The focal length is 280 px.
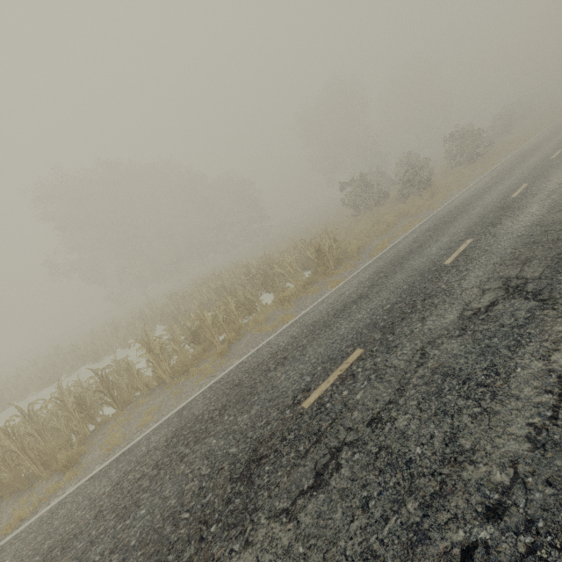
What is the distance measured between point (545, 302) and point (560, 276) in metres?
1.00

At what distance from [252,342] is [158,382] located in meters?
3.70

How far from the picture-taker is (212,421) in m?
5.95

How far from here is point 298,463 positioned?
4.04 m

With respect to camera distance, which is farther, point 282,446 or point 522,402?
point 282,446

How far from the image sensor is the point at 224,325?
38.0ft

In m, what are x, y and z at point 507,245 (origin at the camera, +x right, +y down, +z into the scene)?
(5.97, -0.94, 7.42)

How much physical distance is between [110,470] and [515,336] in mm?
8234

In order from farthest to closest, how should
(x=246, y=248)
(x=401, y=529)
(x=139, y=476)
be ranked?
(x=246, y=248) > (x=139, y=476) > (x=401, y=529)

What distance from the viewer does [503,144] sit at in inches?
1037

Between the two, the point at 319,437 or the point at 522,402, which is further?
the point at 319,437

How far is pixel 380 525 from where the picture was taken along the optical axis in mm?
2945

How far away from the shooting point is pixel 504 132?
108 ft

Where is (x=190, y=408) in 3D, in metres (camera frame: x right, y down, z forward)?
(-2.22, 3.16, 6.94)

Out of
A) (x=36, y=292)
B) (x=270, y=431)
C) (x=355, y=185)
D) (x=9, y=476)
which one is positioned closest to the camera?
(x=270, y=431)

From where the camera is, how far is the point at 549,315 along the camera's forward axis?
15.2 feet

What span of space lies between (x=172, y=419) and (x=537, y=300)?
8094 millimetres

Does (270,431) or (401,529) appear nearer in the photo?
(401,529)

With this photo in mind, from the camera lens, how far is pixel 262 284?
15195 millimetres
